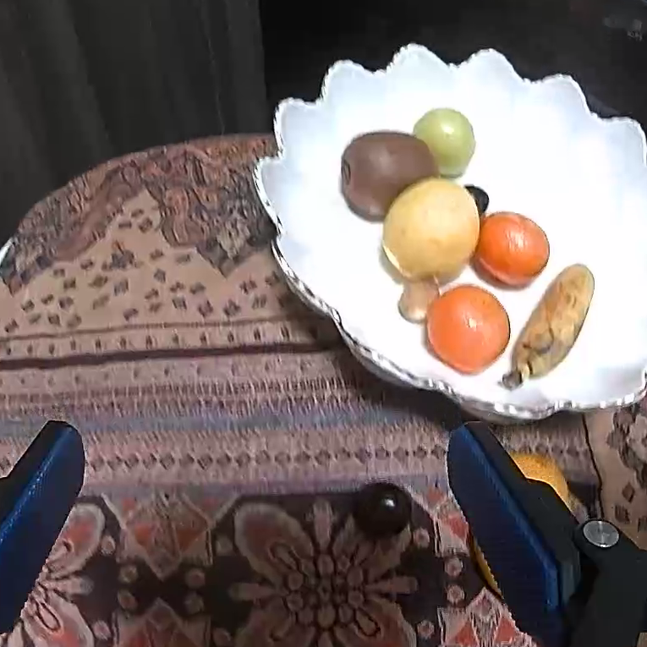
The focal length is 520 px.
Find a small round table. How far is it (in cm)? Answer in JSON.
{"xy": [186, 354], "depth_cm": 29.5}
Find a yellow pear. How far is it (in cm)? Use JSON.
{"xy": [431, 228], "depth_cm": 27.0}
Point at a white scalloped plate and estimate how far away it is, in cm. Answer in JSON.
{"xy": [610, 185], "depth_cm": 30.8}
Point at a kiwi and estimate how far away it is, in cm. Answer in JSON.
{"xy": [383, 172], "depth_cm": 30.4}
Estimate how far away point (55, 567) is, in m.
0.221
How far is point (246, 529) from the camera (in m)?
0.235
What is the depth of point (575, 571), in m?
0.061
